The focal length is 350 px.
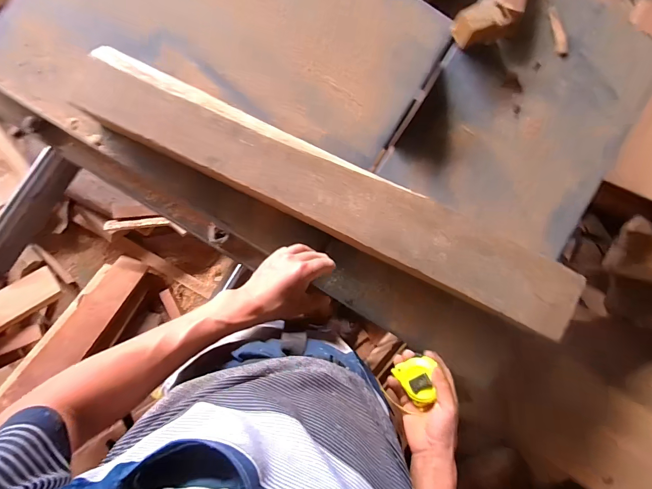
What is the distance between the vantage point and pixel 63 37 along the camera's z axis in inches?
24.69

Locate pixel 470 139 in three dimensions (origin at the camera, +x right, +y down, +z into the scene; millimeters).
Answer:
(284, -206, 681)

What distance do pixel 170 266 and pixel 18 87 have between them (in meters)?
0.761

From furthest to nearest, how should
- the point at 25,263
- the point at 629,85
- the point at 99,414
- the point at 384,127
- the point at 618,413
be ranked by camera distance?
the point at 25,263 > the point at 618,413 > the point at 629,85 > the point at 384,127 > the point at 99,414

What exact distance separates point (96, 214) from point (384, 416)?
1237mm

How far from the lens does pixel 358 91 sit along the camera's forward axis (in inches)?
26.43

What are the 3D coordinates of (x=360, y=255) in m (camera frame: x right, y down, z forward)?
(0.066, 0.022, 0.664)

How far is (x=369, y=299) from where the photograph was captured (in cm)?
66.3

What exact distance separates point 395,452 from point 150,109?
0.588 meters

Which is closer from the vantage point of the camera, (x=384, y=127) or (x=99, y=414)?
(x=99, y=414)

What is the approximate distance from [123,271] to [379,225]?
1.024m

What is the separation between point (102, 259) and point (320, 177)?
1.122 m

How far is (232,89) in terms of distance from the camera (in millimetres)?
651

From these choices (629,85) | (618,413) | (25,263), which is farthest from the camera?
(25,263)

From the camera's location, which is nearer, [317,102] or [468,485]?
[317,102]

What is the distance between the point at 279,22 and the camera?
2.192 ft

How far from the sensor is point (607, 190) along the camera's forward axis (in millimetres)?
1154

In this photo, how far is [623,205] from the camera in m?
1.101

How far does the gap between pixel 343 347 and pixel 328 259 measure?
12.8 cm

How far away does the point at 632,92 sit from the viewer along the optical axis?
775 mm

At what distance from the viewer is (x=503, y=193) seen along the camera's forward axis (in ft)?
2.201

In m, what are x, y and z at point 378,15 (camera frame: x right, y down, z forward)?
(0.100, -0.442, 0.669)

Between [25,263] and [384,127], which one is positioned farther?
[25,263]
